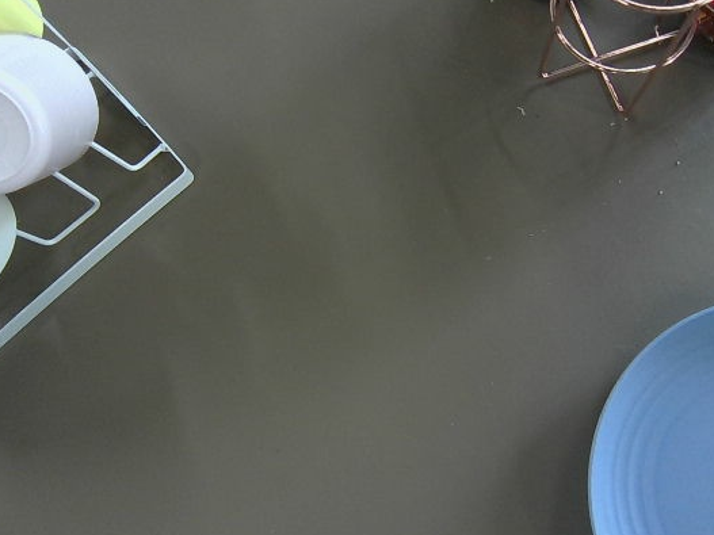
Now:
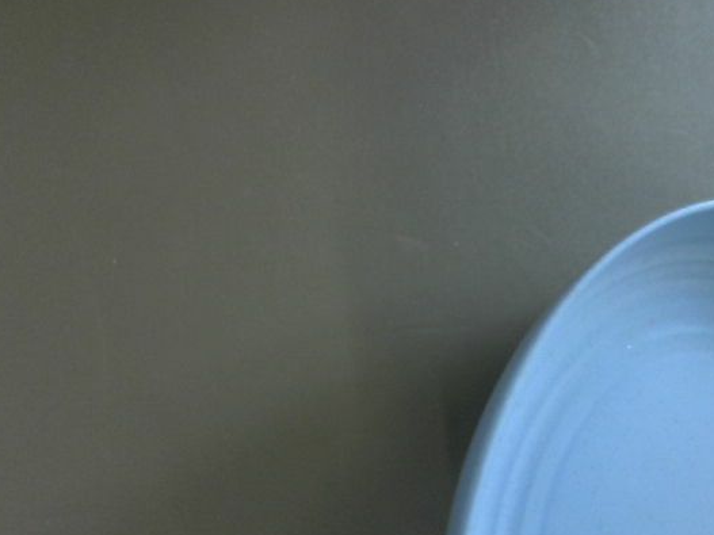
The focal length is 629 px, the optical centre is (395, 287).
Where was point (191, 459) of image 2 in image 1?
[547, 471]
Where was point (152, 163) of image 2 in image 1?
[499, 337]
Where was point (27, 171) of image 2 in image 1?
[451, 352]
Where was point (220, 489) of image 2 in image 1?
[563, 484]
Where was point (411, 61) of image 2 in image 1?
[604, 260]
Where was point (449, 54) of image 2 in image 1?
[622, 251]
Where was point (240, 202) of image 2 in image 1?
[541, 346]
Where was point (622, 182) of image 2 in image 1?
out of view
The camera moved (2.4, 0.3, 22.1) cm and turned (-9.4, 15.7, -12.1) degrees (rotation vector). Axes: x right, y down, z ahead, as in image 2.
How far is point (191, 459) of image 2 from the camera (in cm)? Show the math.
Match in image 1: (547, 471)
Lens distortion: small
Without the rotation = (547, 471) rotated by (9.4, -15.7, 12.1) degrees = (342, 369)
Disparity in x = 342 − 191 = 151 px
Pixels from centre = 342 − 395 = -53 px
Depth = (focal length × move right − pixels from centre × move ahead) ÷ disparity = (629 × 2.4 − (-53) × 22.1) ÷ 151 = (1509.6 − (-1171.3)) ÷ 151 = 2680.9 ÷ 151 = 17.8 cm
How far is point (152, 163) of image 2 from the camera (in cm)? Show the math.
Match in image 1: (499, 337)
Lens distortion: small
Without the rotation = (499, 337) rotated by (9.4, -15.7, 12.1) degrees = (325, 236)
Disparity in x = 325 − 152 = 173 px
Pixels from centre = 325 − 395 = -70 px
Depth = (focal length × move right − pixels from centre × move ahead) ÷ disparity = (629 × 2.4 − (-70) × 22.1) ÷ 173 = (1509.6 − (-1547)) ÷ 173 = 3056.6 ÷ 173 = 17.7 cm
